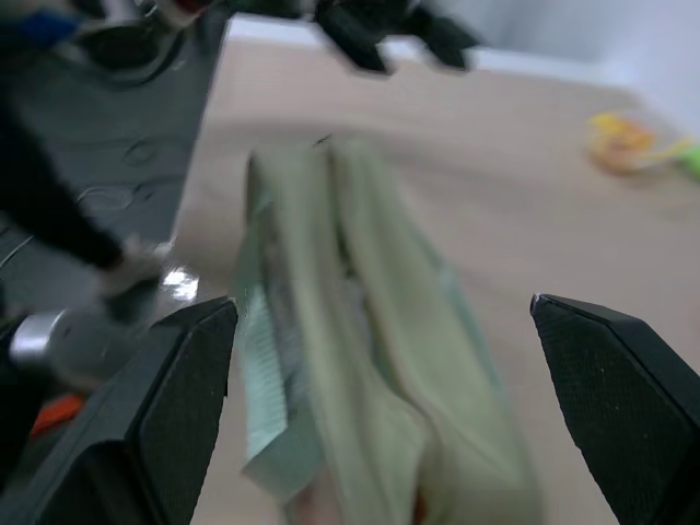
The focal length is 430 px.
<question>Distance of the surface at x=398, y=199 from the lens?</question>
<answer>Looks like 236 millimeters.</answer>
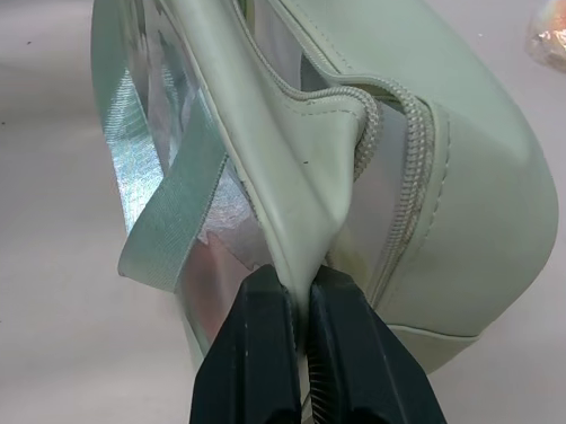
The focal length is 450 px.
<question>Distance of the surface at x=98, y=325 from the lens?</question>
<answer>Looks like 211 millimeters.</answer>
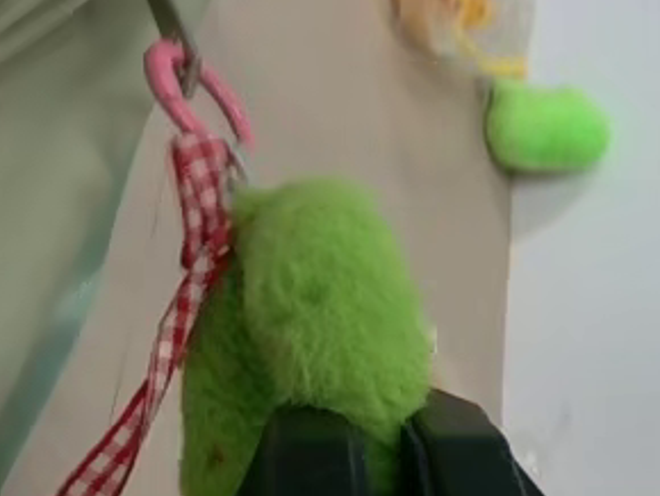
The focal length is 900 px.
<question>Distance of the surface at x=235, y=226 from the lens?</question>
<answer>Looks like 103 millimeters.</answer>
